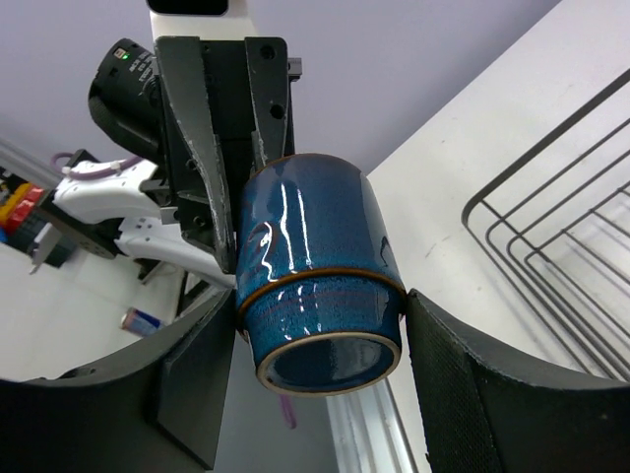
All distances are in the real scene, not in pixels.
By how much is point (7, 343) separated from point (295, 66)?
2.198m

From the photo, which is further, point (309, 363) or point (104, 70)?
point (104, 70)

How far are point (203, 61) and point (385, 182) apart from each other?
20.69 inches

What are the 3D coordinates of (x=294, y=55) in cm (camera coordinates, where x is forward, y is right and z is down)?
(62.5, -4.6, -30.3)

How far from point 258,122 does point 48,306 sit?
242.4cm

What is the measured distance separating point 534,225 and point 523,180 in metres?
0.077

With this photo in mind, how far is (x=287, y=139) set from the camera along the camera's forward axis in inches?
7.00

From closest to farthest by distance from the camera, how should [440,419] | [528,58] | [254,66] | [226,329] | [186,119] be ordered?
[440,419] → [226,329] → [186,119] → [254,66] → [528,58]

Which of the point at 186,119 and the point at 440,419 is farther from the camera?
the point at 186,119

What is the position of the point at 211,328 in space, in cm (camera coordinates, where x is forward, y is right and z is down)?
(11.0, -3.2, 2.4)

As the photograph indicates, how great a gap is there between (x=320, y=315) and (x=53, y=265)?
9.019ft

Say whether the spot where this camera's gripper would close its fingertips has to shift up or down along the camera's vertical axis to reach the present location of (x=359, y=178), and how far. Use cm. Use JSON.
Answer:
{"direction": "up", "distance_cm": 4.3}

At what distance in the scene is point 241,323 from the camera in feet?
0.438

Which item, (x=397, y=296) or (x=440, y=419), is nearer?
(x=440, y=419)

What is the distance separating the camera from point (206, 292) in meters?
0.993

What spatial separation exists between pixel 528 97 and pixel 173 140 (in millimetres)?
523

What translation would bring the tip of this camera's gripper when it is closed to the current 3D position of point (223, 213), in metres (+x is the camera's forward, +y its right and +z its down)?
(0.011, -0.040, -0.030)

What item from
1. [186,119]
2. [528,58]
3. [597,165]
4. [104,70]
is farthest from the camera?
[528,58]

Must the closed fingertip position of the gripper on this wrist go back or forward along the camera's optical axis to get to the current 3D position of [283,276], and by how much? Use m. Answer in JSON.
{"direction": "back", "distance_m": 0.033}

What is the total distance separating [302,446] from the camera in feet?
1.595

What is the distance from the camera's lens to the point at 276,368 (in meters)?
0.124

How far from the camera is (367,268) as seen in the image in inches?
4.74

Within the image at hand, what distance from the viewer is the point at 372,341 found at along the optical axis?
0.122 meters

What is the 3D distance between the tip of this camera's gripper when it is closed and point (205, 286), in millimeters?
992

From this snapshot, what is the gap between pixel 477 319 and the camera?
416 mm

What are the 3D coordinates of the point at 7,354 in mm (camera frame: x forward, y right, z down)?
(1732, -1429, 505)

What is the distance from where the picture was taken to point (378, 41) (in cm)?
63.0
